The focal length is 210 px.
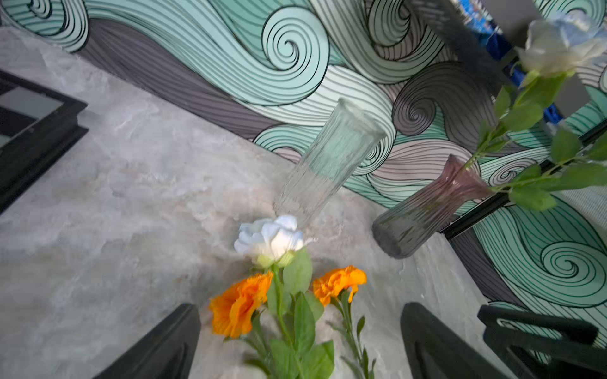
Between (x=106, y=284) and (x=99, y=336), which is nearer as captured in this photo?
(x=99, y=336)

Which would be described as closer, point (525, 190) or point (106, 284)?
point (106, 284)

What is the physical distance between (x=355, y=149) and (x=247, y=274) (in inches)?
8.31

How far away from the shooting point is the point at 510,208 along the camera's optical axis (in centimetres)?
69.5

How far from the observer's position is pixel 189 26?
0.384 meters

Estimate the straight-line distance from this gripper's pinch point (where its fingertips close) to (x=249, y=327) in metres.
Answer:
0.127

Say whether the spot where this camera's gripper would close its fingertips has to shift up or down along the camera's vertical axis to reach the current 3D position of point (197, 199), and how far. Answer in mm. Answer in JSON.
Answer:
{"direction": "up", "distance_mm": 42}

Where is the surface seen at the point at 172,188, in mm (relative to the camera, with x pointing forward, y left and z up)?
(299, 178, 6)

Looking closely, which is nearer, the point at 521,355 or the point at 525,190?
the point at 521,355

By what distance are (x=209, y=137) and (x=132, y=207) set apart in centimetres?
19.9

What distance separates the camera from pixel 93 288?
0.190 metres

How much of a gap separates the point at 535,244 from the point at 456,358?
2.799 feet

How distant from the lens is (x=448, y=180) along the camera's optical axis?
0.403 meters

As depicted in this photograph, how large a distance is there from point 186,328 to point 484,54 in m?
0.436

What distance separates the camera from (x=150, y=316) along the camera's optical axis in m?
0.198

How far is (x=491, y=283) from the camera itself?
0.675 m

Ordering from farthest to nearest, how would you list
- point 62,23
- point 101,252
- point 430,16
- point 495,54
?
point 62,23 → point 430,16 → point 495,54 → point 101,252

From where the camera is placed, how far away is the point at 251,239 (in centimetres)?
25.9

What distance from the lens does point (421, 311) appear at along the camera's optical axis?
0.087 meters

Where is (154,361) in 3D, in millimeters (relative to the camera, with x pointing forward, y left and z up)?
(64, 44, -47)

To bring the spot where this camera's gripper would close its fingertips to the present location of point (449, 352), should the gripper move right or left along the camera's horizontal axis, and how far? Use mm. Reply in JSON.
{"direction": "right", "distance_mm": 48}

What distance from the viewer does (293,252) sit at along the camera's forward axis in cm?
27.4

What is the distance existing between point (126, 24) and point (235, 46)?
0.185 m

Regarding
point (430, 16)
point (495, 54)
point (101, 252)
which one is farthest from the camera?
point (430, 16)

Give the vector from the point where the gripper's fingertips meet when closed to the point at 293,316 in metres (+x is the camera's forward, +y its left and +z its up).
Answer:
(0.161, 0.007, -0.088)

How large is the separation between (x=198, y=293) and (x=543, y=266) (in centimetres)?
87.5

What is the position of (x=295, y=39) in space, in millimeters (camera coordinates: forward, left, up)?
(405, 7, 274)
